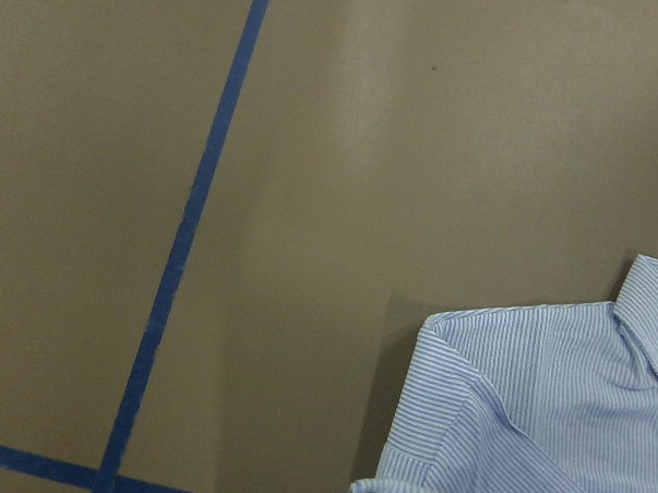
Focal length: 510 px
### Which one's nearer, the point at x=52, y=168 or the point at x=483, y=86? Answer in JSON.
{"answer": "point at x=52, y=168"}

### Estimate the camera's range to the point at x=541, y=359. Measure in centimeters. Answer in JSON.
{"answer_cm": 29.3}

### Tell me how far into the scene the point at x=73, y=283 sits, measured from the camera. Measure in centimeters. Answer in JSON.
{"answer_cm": 27.2}

